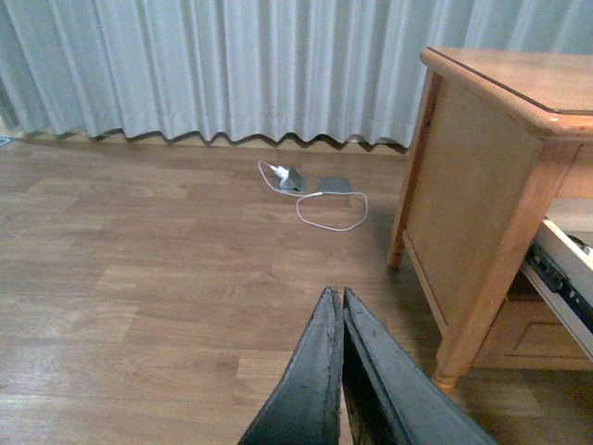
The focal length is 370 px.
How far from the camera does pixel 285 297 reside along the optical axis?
888 millimetres

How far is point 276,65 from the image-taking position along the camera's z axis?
1.478 metres

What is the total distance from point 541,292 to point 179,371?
0.615m

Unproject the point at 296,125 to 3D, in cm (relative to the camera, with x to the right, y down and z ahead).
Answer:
(-0.2, -46.0, 166.7)

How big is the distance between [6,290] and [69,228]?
0.871 feet

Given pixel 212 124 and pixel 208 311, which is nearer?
pixel 208 311

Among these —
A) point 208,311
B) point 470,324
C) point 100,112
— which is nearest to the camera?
point 470,324

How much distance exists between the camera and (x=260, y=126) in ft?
5.433

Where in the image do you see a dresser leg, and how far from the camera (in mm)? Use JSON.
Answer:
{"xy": [482, 297], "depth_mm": 498}

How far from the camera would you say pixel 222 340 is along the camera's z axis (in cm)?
77.2

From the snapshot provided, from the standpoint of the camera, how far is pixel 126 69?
58.70 inches

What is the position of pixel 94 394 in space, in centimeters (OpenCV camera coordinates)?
(-36.4, 29.9, 65.8)

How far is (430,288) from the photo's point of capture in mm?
708

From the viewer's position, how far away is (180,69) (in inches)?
58.87

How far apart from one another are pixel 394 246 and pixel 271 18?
99.7cm

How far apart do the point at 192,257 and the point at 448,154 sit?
2.260 ft

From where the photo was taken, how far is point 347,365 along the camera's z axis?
77mm

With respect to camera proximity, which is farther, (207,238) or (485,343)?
(207,238)
